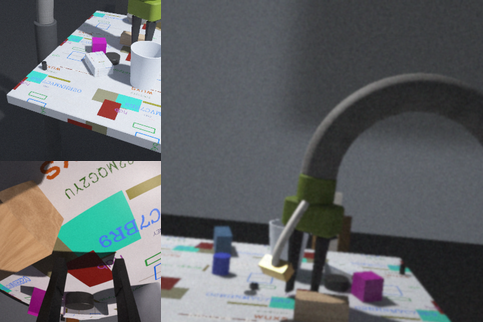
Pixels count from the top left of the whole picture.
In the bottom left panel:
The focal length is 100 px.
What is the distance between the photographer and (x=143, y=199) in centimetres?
6.0

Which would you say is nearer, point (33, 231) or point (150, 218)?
point (33, 231)

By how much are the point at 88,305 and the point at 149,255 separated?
0.116 metres

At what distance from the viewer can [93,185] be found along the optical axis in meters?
0.058

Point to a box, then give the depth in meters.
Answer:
(90, 314), 0.163 meters

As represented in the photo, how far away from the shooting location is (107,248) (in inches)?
3.56

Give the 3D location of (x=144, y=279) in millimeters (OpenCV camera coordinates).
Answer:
(97, 60, 130)

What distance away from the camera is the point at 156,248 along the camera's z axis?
0.290 feet

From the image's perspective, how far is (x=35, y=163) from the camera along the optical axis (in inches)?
1.91

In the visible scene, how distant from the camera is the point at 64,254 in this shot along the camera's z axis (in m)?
0.097

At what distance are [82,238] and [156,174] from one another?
7.7cm

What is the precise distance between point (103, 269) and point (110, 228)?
0.053 m

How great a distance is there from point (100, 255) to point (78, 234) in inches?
1.21

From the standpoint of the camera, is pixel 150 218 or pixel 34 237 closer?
pixel 34 237

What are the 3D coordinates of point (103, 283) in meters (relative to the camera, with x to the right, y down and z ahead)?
(0.032, 0.059, 0.133)

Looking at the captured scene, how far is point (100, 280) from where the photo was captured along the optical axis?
0.127 metres

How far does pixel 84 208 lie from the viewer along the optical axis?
0.068m

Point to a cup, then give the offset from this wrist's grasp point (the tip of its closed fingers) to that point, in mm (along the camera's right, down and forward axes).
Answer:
(154, 304), offset (102, 75, 13)

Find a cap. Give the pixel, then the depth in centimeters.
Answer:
(62, 318), 27.5 centimeters

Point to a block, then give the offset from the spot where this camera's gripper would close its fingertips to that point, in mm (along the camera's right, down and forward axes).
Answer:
[16,230], offset (-36, -27, -56)

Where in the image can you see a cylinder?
(79, 301)
